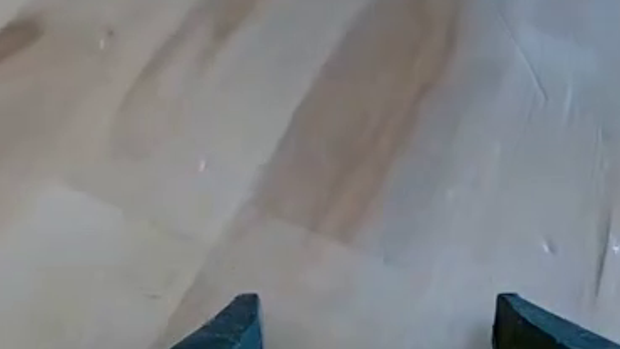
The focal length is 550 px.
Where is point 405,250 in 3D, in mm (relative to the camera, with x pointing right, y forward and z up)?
(21, 119, -17)

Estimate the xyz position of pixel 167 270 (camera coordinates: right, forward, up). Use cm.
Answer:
(-3.1, 11.7, -2.1)

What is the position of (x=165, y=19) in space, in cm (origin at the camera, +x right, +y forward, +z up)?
(-4.0, 16.0, 4.3)

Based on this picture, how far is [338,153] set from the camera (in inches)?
5.27

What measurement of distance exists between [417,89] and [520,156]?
1.25 inches

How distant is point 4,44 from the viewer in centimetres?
15.4

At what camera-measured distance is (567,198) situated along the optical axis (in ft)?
0.415

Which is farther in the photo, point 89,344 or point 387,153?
point 387,153

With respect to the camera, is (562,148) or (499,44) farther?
(499,44)

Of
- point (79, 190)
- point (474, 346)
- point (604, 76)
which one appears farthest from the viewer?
point (604, 76)

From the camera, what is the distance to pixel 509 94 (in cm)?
14.5

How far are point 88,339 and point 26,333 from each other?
1.3cm

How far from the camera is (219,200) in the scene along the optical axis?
0.127 meters

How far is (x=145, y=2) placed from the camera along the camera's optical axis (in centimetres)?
16.4

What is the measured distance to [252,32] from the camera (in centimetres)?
15.7

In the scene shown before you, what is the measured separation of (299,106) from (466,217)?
50 millimetres

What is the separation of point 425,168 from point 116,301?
0.249 ft

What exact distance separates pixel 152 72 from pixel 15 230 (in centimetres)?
5.3

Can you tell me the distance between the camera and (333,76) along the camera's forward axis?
0.485 ft

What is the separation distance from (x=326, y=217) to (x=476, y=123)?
1.86 inches

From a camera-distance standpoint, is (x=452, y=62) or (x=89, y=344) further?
(x=452, y=62)

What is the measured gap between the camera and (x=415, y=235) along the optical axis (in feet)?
0.398

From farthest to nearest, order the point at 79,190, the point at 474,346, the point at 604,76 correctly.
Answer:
the point at 604,76, the point at 79,190, the point at 474,346
